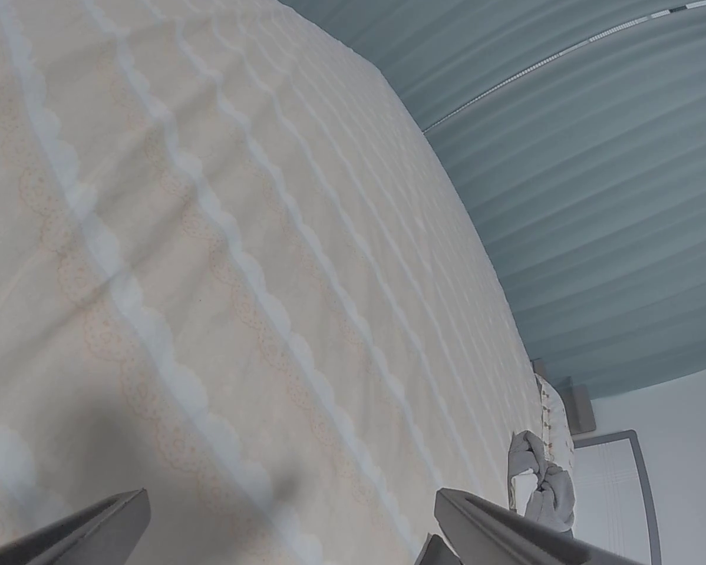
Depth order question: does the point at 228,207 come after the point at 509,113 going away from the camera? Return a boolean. false
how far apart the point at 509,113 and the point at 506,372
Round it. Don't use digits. one hundred eleven centimetres
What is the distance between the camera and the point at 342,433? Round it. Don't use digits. eighteen centimetres
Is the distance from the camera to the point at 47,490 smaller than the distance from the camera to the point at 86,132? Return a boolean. true
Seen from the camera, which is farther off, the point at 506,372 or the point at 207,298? the point at 506,372
